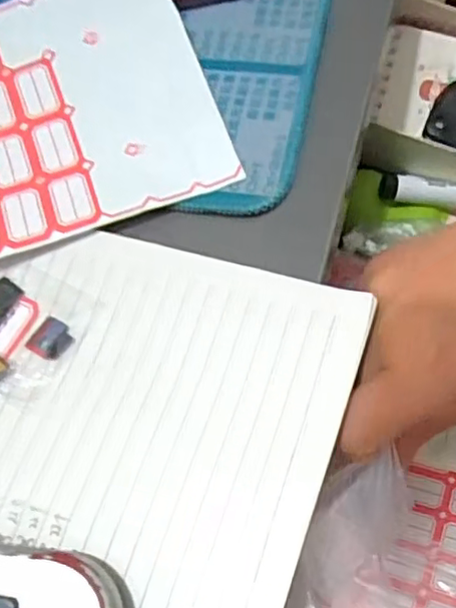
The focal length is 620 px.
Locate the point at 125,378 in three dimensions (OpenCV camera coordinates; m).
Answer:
(-0.036, 0.028, 0.227)

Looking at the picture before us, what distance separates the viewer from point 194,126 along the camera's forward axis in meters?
0.282

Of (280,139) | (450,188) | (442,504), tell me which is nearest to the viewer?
(280,139)

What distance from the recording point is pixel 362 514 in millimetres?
297

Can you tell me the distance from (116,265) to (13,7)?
133mm

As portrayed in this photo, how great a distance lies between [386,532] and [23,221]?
21.5cm

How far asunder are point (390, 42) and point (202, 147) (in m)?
0.177

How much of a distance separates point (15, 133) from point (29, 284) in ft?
0.227

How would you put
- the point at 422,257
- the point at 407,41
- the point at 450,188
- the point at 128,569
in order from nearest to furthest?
the point at 128,569, the point at 422,257, the point at 450,188, the point at 407,41

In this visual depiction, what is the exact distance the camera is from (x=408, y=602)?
0.878ft

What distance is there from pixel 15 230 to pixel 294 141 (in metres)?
0.115

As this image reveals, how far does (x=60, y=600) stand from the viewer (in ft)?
0.597

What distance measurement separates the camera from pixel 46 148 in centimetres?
27.5

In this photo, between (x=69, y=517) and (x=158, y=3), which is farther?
(x=158, y=3)

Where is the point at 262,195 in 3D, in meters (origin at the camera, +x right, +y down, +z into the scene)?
(0.014, -0.041, 0.251)

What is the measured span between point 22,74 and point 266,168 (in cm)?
11.5

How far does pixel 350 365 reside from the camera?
0.727ft

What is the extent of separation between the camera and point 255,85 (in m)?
0.275

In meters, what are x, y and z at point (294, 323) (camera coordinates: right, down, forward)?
(0.025, 0.008, 0.225)

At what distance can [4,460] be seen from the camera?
0.721 feet

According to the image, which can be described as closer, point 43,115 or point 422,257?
point 422,257

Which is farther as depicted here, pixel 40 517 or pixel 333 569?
pixel 333 569

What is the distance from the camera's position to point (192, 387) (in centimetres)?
22.3
